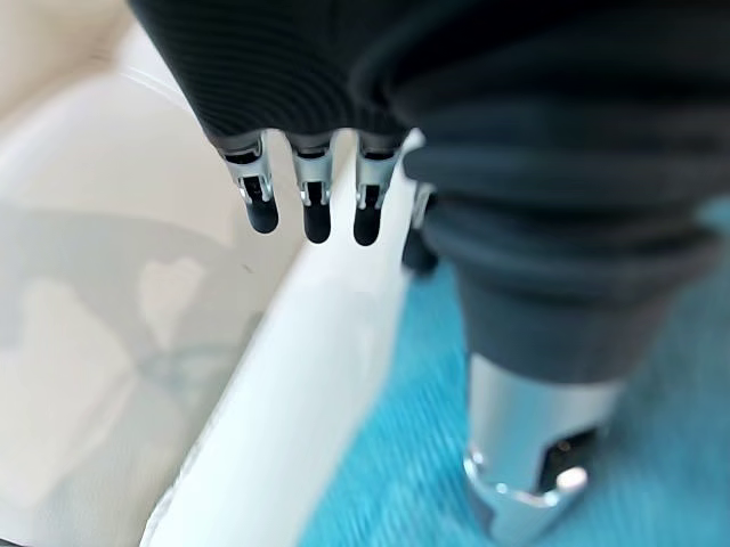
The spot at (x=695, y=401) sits 7 cm from the camera.
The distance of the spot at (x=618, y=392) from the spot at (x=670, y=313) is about 2 cm.
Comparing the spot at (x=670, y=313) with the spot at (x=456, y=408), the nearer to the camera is the spot at (x=670, y=313).
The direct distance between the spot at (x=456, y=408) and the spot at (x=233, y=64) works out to 9 cm.
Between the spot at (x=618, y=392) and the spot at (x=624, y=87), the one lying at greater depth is the spot at (x=618, y=392).
